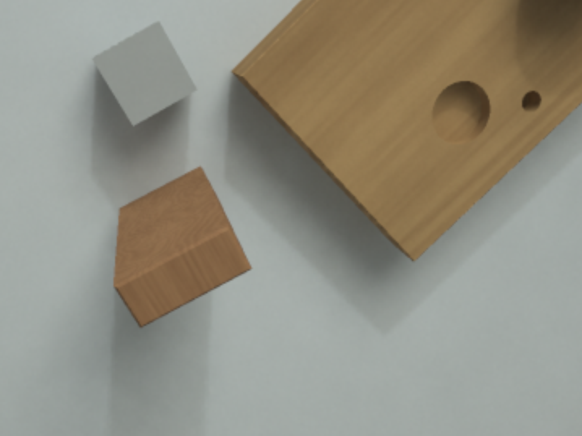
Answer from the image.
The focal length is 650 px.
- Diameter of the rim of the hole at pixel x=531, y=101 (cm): 0.8
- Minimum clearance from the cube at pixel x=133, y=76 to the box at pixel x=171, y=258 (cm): 2.6
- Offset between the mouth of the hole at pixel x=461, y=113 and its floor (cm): 0.6
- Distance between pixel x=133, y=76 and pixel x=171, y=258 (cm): 6.7
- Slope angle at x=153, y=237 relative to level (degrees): 90
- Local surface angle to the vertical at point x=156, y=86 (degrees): 90
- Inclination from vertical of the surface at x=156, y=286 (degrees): 90
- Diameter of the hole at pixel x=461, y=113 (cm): 2.2
